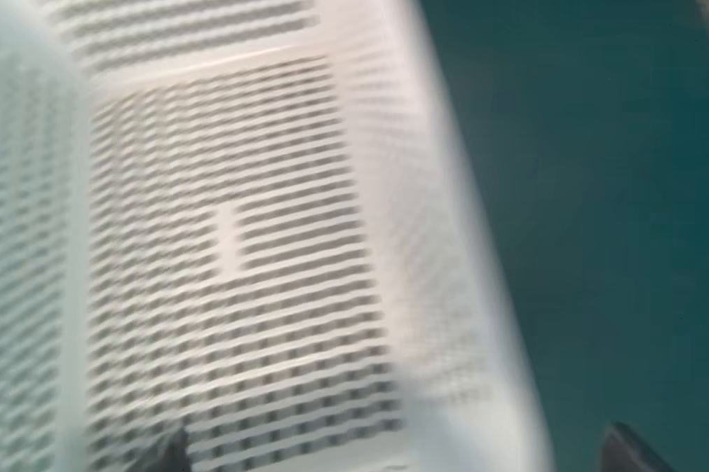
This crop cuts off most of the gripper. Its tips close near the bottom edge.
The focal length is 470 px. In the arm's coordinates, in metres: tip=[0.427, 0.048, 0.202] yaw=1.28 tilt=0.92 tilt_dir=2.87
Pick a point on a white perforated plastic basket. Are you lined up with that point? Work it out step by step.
White perforated plastic basket: pixel (163, 216)
Where the gripper would land, going straight down: (386, 443)
Offset right in the image ≈ -0.149 m
Offset up in the image ≈ 0.130 m
Image right, in the arm's axes = (cos(yaw), sin(yaw)) = (cos(1.28), sin(1.28)) = (0.287, 0.958)
Image up, in the arm's axes = (-sin(yaw), cos(yaw)) = (-0.958, 0.287)
Move = offset right × image right + offset up × image up = -0.149 × (0.287, 0.958) + 0.130 × (-0.958, 0.287) = (-0.167, -0.105) m
Goal = tip + move = (0.427, 0.048) + (-0.167, -0.105) = (0.260, -0.057) m
Distance to move = √((-0.167)² + (-0.105)²) = 0.197 m
Lined up (within 0.02 m)? 0.197 ≥ 0.02, so no
